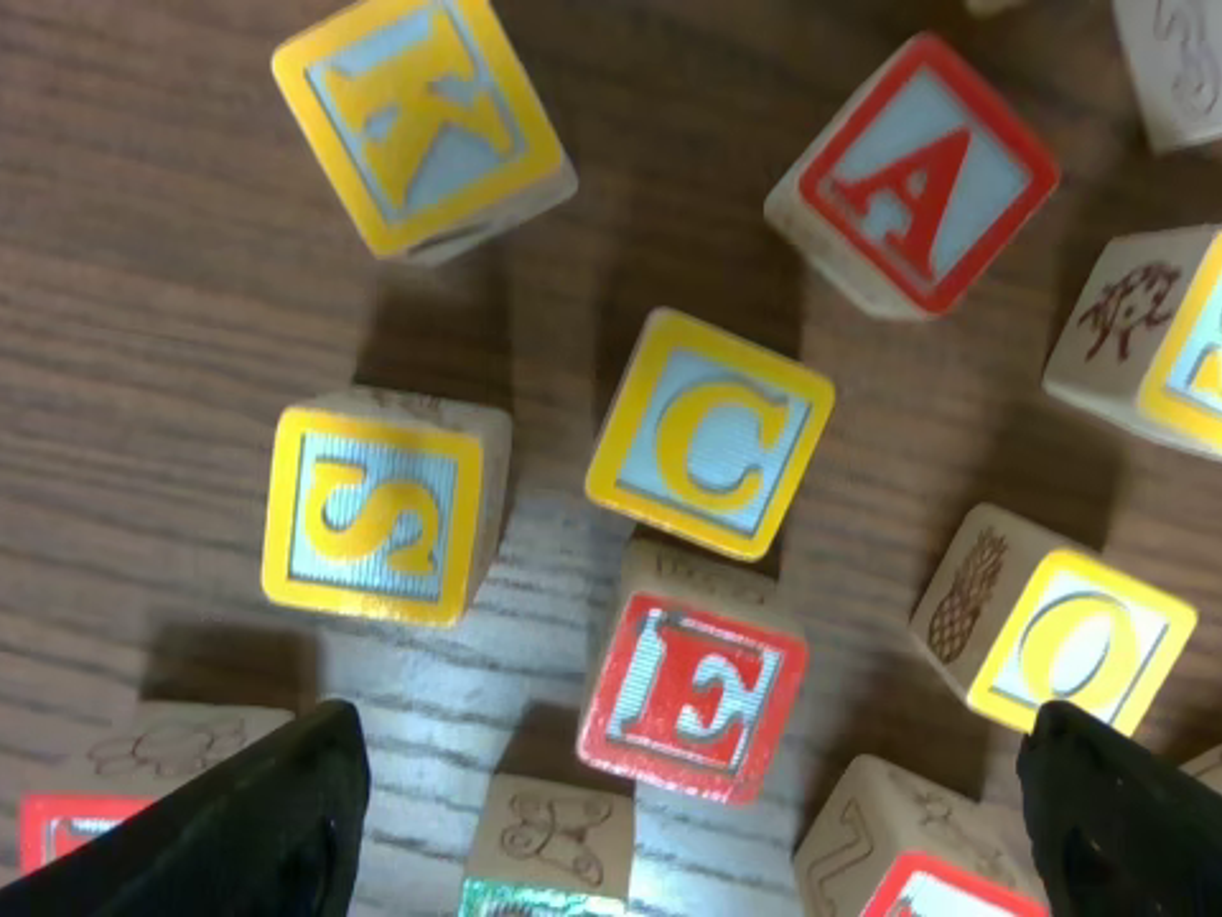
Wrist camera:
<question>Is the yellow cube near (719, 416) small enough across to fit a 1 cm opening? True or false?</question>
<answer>False</answer>
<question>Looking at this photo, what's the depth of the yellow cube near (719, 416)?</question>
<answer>Depth: 12.1 cm.</answer>
